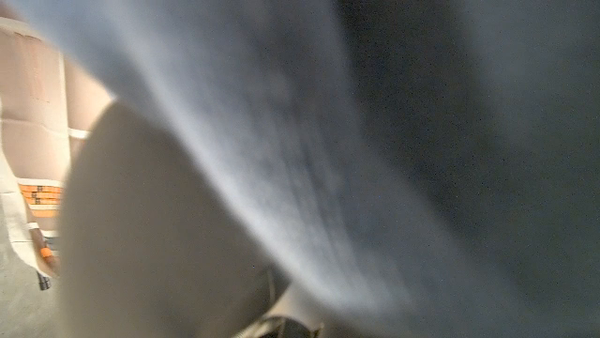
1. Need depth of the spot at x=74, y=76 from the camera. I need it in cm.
About 49.5 centimetres.
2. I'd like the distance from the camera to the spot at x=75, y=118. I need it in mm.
About 522 millimetres.
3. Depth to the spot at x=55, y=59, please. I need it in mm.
About 498 millimetres.
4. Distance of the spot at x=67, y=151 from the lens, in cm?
About 54.9 centimetres.
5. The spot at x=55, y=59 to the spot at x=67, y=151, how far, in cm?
About 20.4 centimetres.
